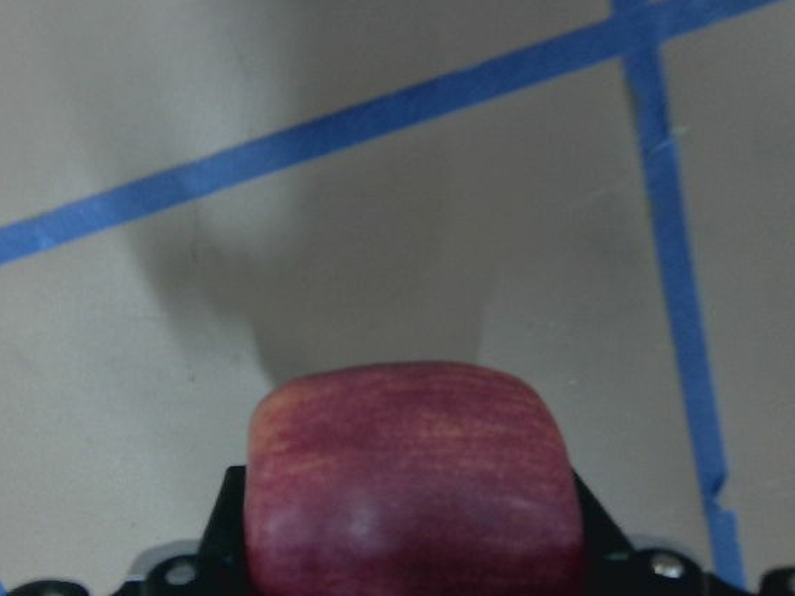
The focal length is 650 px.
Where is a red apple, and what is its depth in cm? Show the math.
Position in the image: (404, 479)
Edge pixels: (247, 479), (572, 479)
Size in the image = 572 - 247 = 325 px
Physical size ≈ 6.6 cm
Depth = focal length · physical size / size in the image = 650 · 6.6 / 325 = 13.2 cm
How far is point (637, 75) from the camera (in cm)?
16.3
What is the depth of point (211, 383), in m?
0.183
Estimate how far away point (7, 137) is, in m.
0.163
